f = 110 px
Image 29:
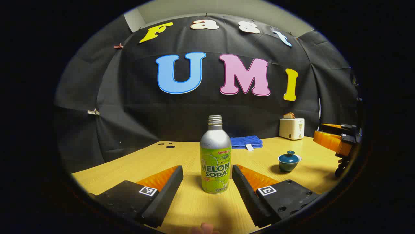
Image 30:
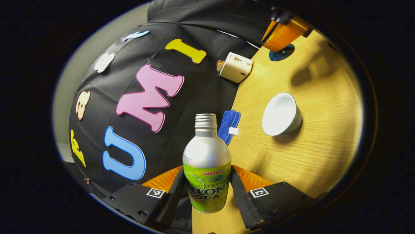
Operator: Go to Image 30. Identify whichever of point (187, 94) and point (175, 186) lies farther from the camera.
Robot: Point (187, 94)
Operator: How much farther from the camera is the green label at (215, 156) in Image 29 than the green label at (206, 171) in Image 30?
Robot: 8.6 cm
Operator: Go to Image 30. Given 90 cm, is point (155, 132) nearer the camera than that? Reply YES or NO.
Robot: YES
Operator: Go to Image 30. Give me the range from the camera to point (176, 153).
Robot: 46.4 cm
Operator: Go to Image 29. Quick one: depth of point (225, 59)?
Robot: 53.5 cm
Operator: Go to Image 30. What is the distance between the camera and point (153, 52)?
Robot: 46.7 cm
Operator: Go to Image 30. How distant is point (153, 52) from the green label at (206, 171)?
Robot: 74.5 cm
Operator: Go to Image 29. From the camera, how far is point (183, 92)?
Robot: 55.2 cm
